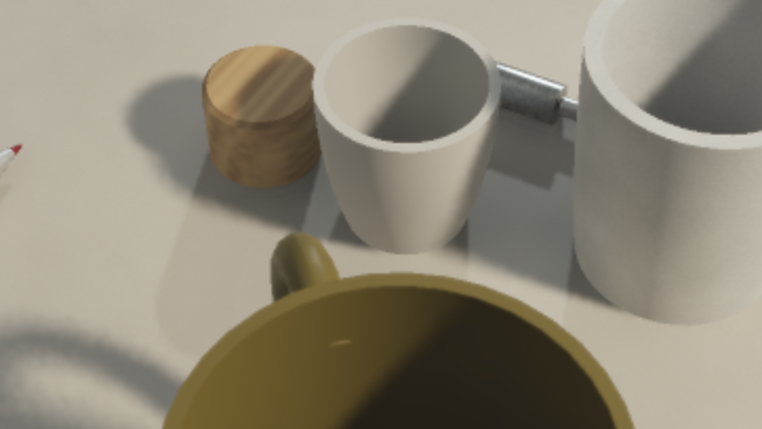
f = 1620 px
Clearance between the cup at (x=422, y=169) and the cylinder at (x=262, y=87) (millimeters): 6
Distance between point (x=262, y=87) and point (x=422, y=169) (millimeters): 60
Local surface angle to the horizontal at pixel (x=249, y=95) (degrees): 0
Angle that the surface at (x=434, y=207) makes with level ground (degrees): 82
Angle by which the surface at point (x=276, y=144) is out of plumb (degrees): 0
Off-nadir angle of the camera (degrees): 40
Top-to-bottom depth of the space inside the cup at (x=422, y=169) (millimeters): 41
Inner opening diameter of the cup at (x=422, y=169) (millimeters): 40
